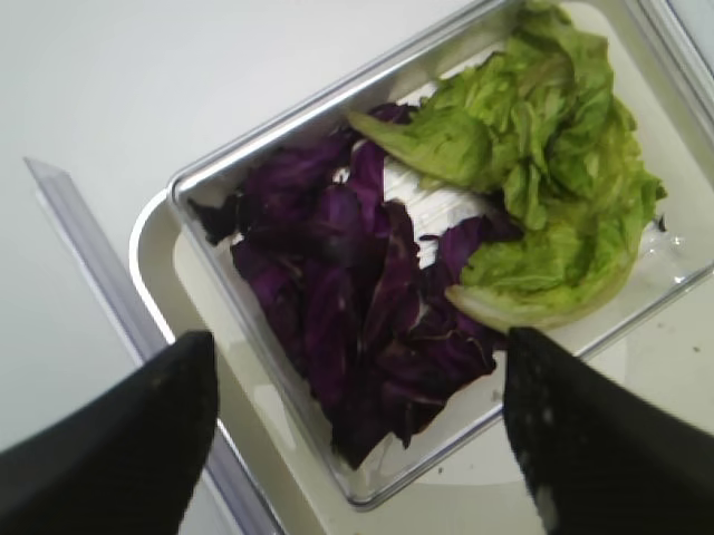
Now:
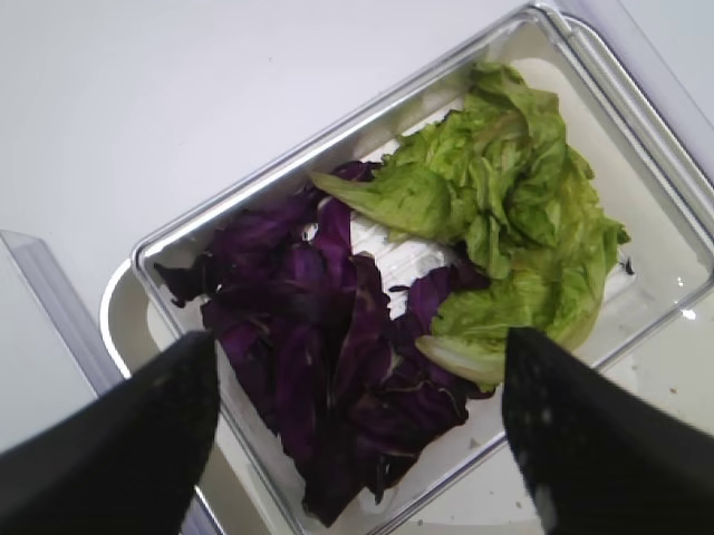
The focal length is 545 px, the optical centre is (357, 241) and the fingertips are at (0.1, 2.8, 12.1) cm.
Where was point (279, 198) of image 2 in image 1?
[315, 138]
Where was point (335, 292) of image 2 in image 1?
[369, 237]
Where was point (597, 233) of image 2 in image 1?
[636, 186]
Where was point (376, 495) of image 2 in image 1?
[404, 440]
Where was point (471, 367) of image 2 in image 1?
[500, 317]
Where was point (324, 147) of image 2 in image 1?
[360, 87]
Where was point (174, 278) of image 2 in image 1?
[206, 215]
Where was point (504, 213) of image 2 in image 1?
[545, 162]
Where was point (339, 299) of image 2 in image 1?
[372, 244]
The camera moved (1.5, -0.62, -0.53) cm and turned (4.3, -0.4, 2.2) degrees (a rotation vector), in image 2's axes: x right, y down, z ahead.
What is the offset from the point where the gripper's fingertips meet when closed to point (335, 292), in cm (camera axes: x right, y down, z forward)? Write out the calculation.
In image 1: (369, 237)
Lens distortion: small
Corrected for the turn = (369, 237) rotated by (-4.3, 0.4, -2.2) degrees = (373, 277)
Shift in x = 373 - 335 = 38 px
Pixels from centre = 373 - 357 = 16 px
Depth = (focal length * move right - pixels from centre * move ahead) / shift = (545 * 1.5 - 16 * (-0.53)) / 38 = (817.5 - (-8.48)) / 38 = 825.98 / 38 = 21.7 cm
Right of the camera = (x - centre x) * depth / focal length = (335 - 357) * 21.7 / 545 = -0.9 cm
Down from the camera = (y - centre y) * depth / focal length = (292 - 241) * 21.7 / 545 = 2.0 cm
Offset = (right, down, depth) - fingertips = (-0.9, 2.0, 21.7) - (0.1, 2.8, 12.1) = (-1.0, -0.8, 9.6) cm
Between the fingers? no
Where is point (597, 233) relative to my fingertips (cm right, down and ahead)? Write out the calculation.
In image 1: (636, 186)
Lens distortion: small
Corrected for the turn = (636, 186) rotated by (-4.3, 0.4, -2.2) degrees = (638, 216)
Shift in x = 638 - 597 = 41 px
Pixels from centre = 638 - 357 = 281 px
Depth = (focal length * move right - pixels from centre * move ahead) / shift = (545 * 1.5 - 281 * (-0.53)) / 41 = (817.5 - (-148.93)) / 41 = 966.43 / 41 = 23.6 cm
Right of the camera = (x - centre x) * depth / focal length = (597 - 357) * 23.6 / 545 = 10.4 cm
Down from the camera = (y - centre y) * depth / focal length = (233 - 241) * 23.6 / 545 = -0.3 cm
Offset = (right, down, depth) - fingertips = (10.4, -0.3, 23.6) - (0.1, 2.8, 12.1) = (10.3, -3.1, 11.5) cm
Between the fingers? no
